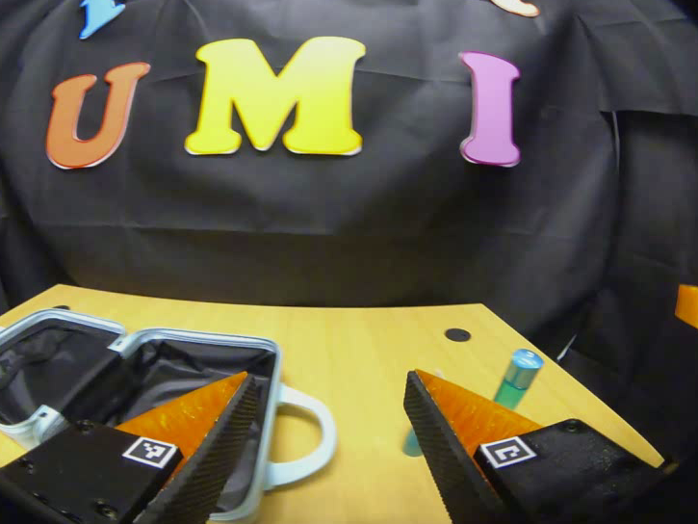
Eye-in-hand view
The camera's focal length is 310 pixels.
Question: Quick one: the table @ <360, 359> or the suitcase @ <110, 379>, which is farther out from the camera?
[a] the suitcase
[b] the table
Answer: b

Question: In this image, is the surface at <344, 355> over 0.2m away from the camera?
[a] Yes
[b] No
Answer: a

